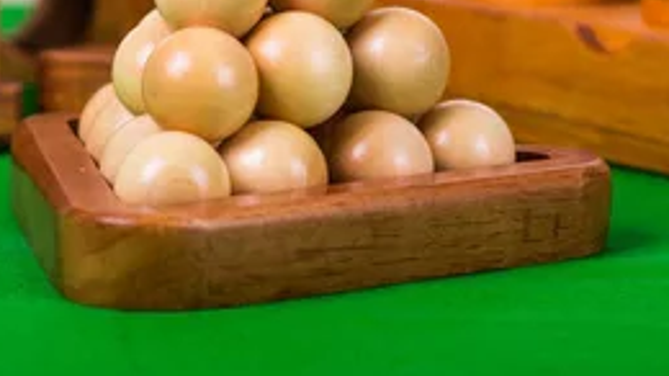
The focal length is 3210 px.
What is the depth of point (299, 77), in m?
0.628
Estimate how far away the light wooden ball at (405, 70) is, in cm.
64.6
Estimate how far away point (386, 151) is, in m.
0.638
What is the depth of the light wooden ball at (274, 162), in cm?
62.2
